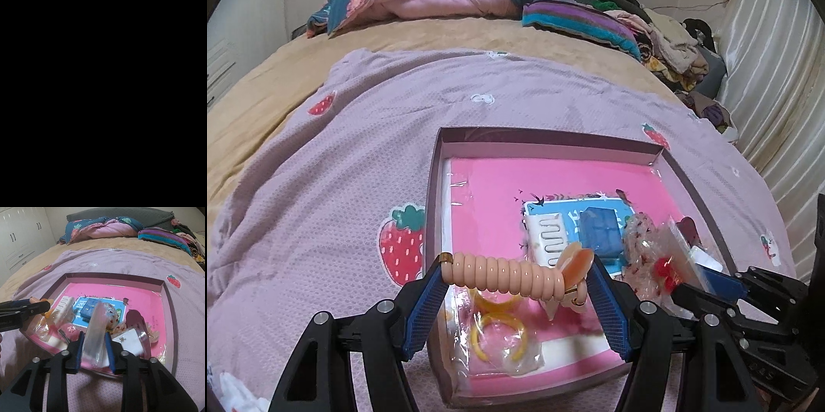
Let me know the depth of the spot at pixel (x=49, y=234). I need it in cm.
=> It's roughly 177.1 cm from the lens.
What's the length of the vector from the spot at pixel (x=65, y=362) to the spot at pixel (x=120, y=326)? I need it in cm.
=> About 11.0 cm apart.
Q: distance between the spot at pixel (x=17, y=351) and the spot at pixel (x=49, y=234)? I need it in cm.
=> The distance is about 296.0 cm.
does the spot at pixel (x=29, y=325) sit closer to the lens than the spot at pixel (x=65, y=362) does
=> no
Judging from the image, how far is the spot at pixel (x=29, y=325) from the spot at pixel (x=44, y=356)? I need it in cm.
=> Around 9.0 cm, point to point.
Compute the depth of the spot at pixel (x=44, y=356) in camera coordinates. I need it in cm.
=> Roughly 15.1 cm.
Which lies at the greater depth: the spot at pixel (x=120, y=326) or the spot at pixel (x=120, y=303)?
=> It would be the spot at pixel (x=120, y=303).
